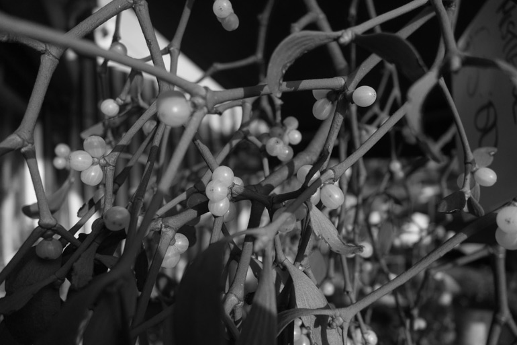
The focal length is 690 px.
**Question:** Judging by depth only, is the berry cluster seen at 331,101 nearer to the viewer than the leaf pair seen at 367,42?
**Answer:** no

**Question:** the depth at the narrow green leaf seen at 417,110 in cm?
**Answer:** 19.0

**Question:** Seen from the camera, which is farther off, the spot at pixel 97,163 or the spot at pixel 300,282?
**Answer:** spot at pixel 97,163

